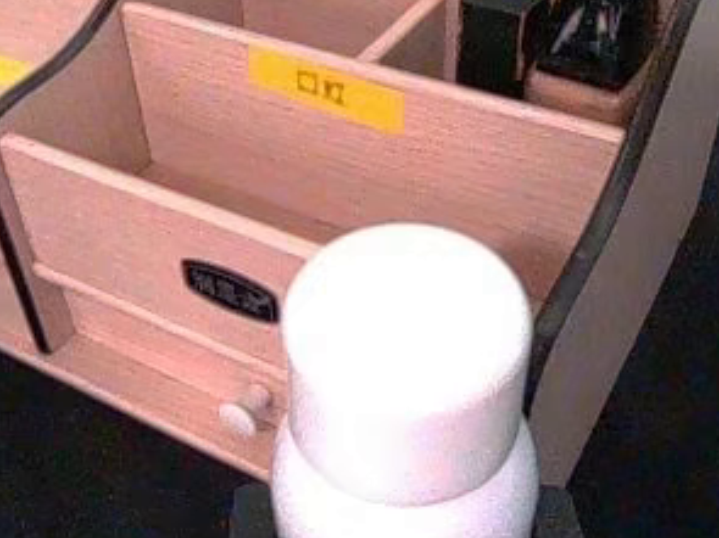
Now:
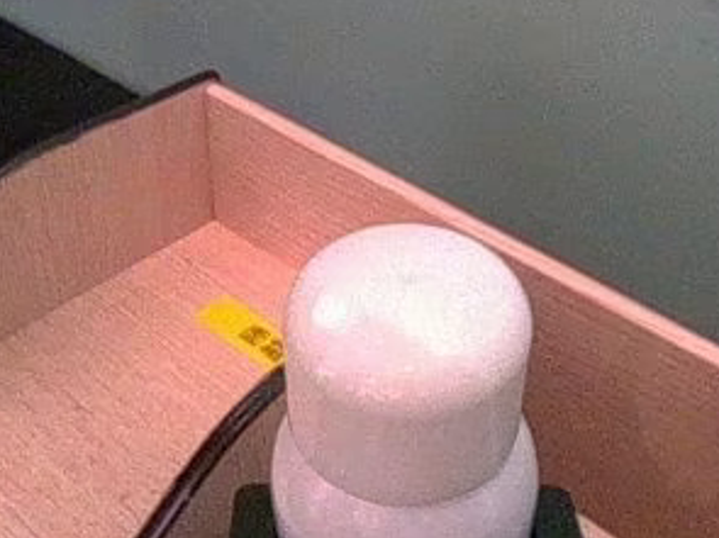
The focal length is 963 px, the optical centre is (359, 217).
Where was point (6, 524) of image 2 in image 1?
[8, 40]
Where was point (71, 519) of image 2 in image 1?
[56, 31]
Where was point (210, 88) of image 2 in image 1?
out of view
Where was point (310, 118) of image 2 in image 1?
out of view
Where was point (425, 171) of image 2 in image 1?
out of view
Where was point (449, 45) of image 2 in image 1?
out of view
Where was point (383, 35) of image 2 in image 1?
out of view
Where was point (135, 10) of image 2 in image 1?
out of view
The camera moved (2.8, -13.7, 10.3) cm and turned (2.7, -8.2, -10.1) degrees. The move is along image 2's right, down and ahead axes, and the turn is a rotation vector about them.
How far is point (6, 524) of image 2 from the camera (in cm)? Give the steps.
In image 1: (8, 40)
Lens distortion: small
Corrected for the turn = (8, 40) rotated by (-2.7, 8.2, 10.1) degrees = (189, 48)
Disparity in y = 48 - 524 = -476 px
Pixels from centre = 48 - 217 = -169 px
Depth = (focal length * move down - pixels from centre * move ahead) / disparity = (963 * (-13.7) - (-169) * 10.3) / (-476) = (-13193.1 - (-1740.7)) / (-476) = -11452.4 / (-476) = 24.1 cm
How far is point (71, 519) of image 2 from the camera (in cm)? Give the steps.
In image 1: (56, 31)
Lens distortion: small
Corrected for the turn = (56, 31) rotated by (-2.7, 8.2, 10.1) degrees = (235, 46)
Disparity in y = 46 - 519 = -473 px
Pixels from centre = 46 - 217 = -171 px
Depth = (focal length * move down - pixels from centre * move ahead) / disparity = (963 * (-13.7) - (-171) * 10.3) / (-473) = (-13193.1 - (-1761.3)) / (-473) = -11431.8 / (-473) = 24.2 cm
